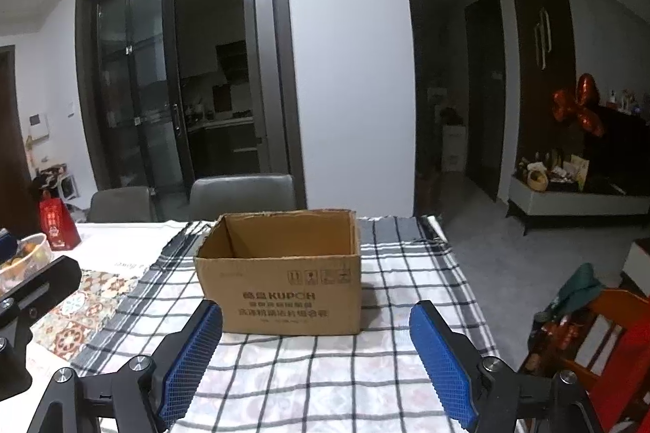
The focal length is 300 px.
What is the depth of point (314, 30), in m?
1.221
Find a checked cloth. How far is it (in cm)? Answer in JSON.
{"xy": [291, 424], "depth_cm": 30.1}
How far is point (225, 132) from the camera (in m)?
3.475
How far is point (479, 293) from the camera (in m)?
1.448
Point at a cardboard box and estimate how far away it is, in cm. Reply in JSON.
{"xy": [283, 272], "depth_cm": 38.0}
